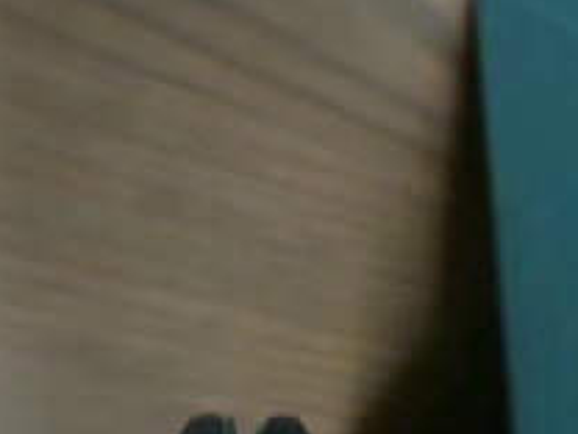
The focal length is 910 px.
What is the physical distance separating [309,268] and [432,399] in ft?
0.193

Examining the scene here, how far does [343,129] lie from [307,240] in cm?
3.5

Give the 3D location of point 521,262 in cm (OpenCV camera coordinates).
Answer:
(5.9, 1.1, 23.8)

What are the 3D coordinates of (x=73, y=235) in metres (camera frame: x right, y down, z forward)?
(-0.056, 0.004, 0.232)

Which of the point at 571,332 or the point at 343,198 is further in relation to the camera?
the point at 343,198

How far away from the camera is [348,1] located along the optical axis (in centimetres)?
27.2

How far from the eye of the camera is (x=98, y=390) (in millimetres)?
235

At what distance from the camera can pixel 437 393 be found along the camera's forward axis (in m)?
0.286

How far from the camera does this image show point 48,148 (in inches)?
9.00

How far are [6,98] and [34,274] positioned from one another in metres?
0.045

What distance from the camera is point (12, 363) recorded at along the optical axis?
0.225 metres

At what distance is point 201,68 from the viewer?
0.818 feet

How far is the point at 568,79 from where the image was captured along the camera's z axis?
29.4 centimetres

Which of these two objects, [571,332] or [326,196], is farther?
[326,196]

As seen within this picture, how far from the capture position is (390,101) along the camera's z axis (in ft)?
0.915

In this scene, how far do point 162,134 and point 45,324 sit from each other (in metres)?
0.058

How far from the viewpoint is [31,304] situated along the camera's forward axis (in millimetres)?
227

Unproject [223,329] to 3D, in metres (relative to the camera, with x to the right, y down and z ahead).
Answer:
(-0.018, 0.031, 0.252)

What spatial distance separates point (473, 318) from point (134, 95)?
0.426 ft

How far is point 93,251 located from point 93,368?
0.030 metres
